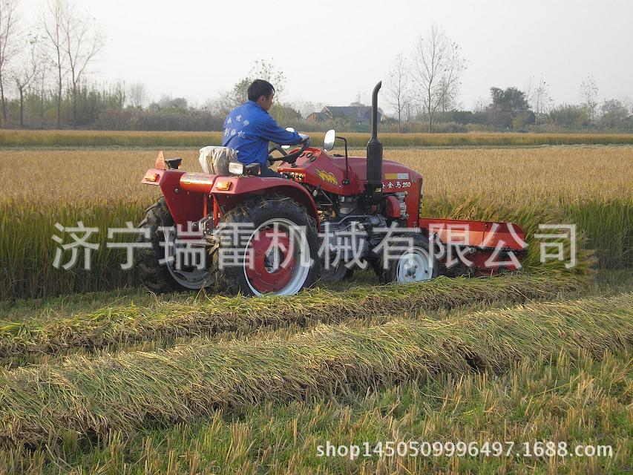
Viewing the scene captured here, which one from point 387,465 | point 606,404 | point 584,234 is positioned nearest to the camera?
point 387,465

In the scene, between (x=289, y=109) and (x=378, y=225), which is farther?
(x=289, y=109)

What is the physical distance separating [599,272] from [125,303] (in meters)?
5.72

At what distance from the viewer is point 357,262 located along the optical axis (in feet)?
21.2

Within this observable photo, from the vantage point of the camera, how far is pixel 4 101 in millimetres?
42281

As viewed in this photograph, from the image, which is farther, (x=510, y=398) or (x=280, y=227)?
(x=280, y=227)

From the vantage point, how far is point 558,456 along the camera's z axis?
3072 millimetres

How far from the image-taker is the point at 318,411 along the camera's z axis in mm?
3480

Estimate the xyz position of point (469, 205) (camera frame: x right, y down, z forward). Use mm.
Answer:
(1868, -394, 7980)

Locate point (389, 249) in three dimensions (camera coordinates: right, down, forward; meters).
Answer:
(0.73, 0.12, 6.52)

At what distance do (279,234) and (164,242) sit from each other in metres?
1.13

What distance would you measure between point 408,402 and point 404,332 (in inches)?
30.4

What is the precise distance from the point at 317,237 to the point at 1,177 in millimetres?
8608

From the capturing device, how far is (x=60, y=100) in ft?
144

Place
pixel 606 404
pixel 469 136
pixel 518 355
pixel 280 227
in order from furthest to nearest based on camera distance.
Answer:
pixel 469 136
pixel 280 227
pixel 518 355
pixel 606 404

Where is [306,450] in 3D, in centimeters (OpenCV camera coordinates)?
(-5, 100, 307)

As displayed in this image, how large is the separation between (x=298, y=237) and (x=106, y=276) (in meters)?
2.45

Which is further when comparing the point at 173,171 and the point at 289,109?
the point at 289,109

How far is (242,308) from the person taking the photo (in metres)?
5.18

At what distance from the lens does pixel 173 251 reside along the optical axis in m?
6.09

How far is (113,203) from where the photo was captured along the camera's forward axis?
732 cm

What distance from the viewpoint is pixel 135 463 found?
2.88 metres

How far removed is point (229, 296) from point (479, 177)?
299 inches
